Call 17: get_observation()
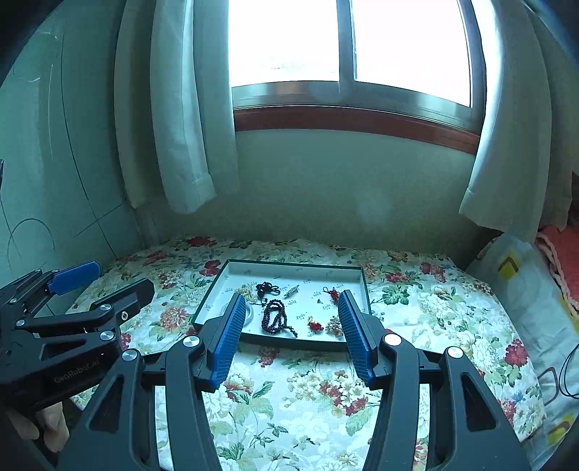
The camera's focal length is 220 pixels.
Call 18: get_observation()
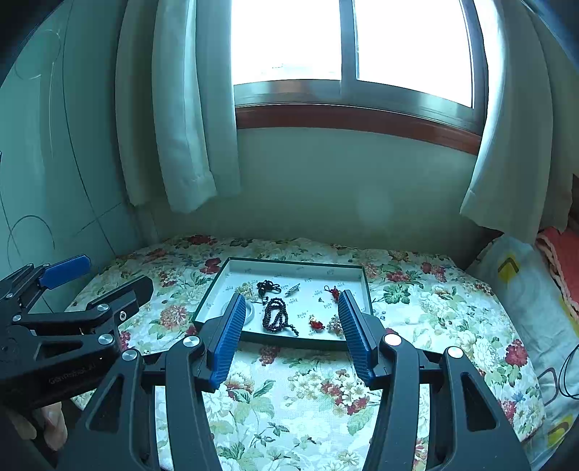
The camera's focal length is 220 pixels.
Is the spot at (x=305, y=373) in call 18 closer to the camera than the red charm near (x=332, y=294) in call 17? yes
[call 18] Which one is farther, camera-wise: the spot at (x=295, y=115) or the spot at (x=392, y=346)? the spot at (x=295, y=115)
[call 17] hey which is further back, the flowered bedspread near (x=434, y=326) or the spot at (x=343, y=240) the spot at (x=343, y=240)
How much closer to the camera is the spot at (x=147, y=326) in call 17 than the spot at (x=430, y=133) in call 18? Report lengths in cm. 13.6 cm
